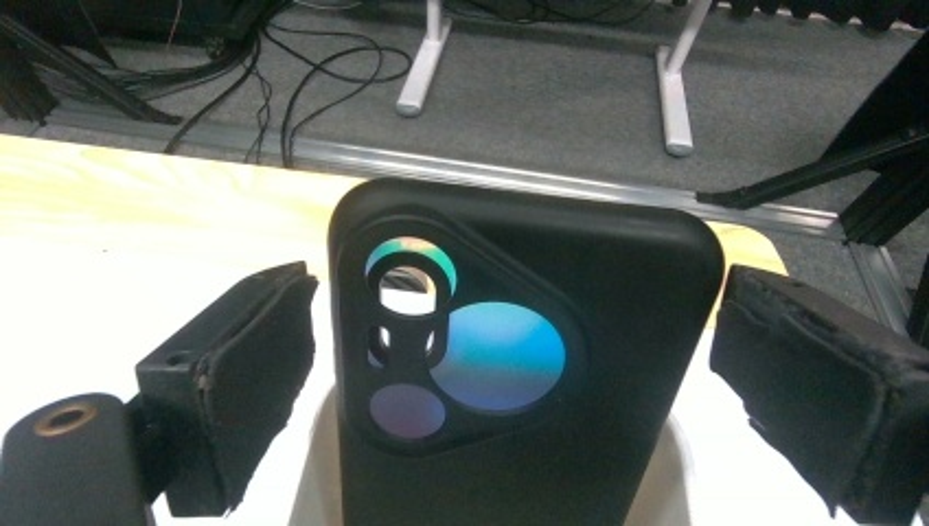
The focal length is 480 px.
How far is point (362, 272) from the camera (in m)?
0.079
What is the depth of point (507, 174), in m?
1.215
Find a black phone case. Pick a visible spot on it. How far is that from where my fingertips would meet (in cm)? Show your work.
Where the fingertips would meet: at (501, 298), depth ≈ 11.2 cm
Black phone case: at (526, 362), depth ≈ 8.8 cm
Forward = object depth − fingertip depth = 8.8 − 11.2 = -2.4 cm
Right of the fingertips ≈ 0.3 cm
Down from the fingertips ≈ 1.0 cm
Straight-line distance = √(forward² + right² + down²) = √((-2.4)² + 0.3² + 1.0²) = 2.6 cm
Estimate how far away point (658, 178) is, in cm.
124.4
